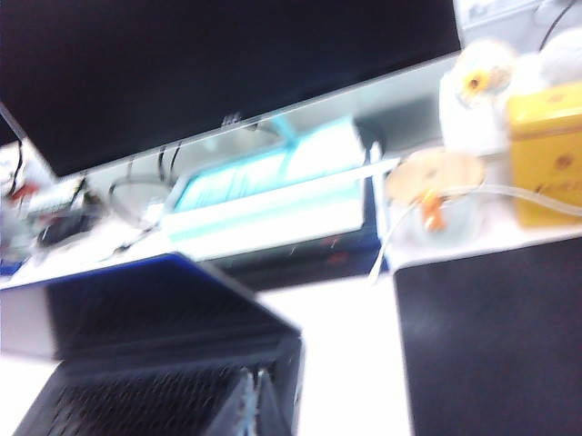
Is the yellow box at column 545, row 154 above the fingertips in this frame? Yes.
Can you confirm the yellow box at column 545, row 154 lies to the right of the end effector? yes
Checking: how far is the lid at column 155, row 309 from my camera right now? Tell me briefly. The depth is 12.9 inches.
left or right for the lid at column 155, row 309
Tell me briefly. The answer is left.
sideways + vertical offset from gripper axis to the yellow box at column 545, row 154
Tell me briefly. It's 9.4 inches right and 2.9 inches down.
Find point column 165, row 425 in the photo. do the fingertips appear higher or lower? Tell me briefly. The fingertips are higher in the photo.
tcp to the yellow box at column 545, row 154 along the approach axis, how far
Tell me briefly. Around 12.1 inches forward.
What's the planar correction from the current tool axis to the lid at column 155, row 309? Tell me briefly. Move the gripper 4.2 inches left and 6.0 inches down.
